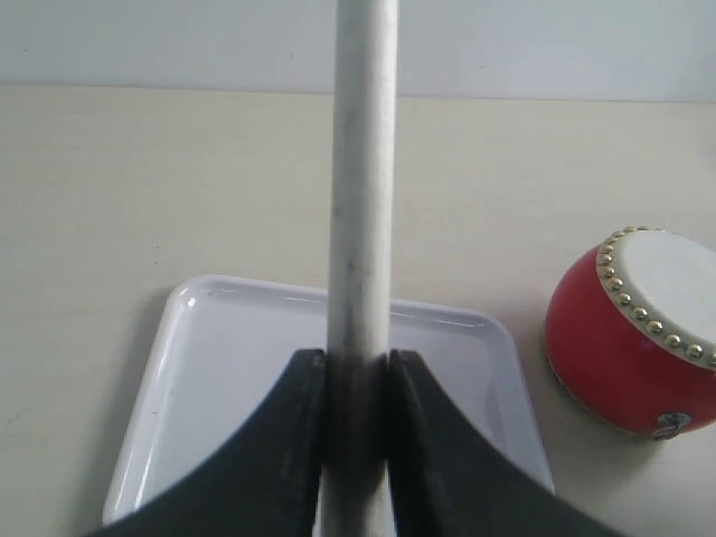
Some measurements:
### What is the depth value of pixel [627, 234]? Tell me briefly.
38.9 centimeters or so.

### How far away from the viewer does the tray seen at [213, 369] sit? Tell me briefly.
That's 35.9 centimeters.

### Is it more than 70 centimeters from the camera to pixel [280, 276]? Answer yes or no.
No

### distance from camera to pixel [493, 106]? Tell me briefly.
70.4 centimeters, roughly.

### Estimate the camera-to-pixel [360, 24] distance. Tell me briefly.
The depth is 11.0 centimeters.

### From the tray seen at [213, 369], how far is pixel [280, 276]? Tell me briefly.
Roughly 9.6 centimeters in a straight line.

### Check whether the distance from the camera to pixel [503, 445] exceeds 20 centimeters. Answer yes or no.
Yes

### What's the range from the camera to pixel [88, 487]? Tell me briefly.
I'd say 29.8 centimeters.

